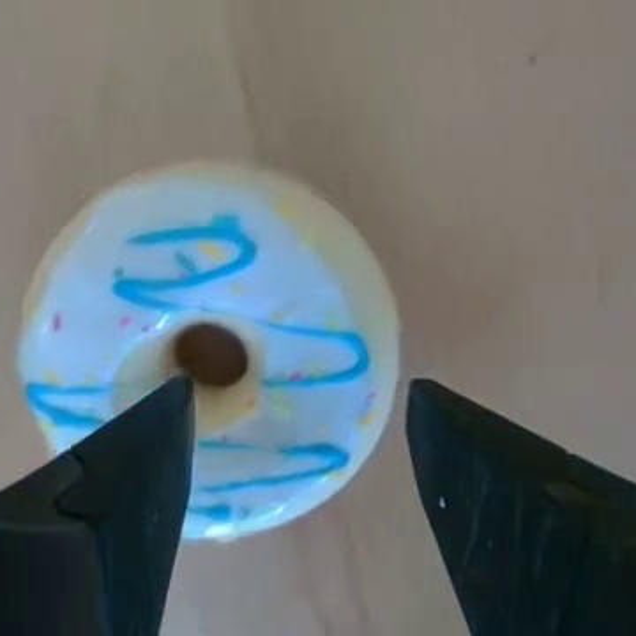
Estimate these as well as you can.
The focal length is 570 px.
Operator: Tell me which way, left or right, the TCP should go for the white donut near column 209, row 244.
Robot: left
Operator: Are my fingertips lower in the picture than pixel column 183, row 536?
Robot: no
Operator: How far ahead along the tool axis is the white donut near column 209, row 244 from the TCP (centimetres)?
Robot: 1.4
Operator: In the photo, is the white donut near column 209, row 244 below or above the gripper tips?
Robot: above
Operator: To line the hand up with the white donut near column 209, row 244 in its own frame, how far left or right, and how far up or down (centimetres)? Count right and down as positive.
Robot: -1.9, -3.0
